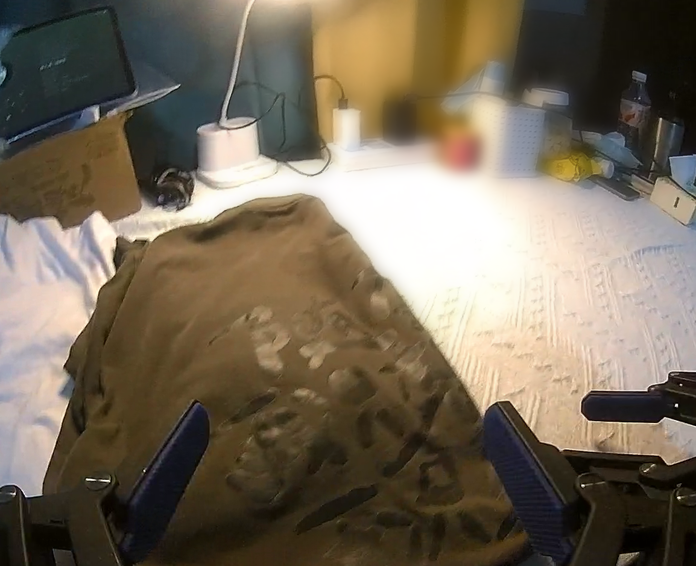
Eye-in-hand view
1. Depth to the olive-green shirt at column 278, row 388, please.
about 18.8 cm
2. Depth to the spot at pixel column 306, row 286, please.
about 28.0 cm
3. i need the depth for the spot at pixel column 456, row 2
about 44.1 cm
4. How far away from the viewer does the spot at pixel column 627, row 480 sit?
about 10.2 cm
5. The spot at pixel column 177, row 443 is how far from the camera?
about 8.4 cm
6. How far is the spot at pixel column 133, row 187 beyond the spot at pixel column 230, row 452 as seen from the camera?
about 23.4 cm
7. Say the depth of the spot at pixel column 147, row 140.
about 45.6 cm
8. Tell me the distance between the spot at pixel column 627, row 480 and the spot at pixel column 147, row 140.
about 61.1 cm
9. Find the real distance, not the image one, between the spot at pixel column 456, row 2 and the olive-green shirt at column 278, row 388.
about 59.8 cm
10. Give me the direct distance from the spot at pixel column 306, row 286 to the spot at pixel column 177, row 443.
about 20.0 cm
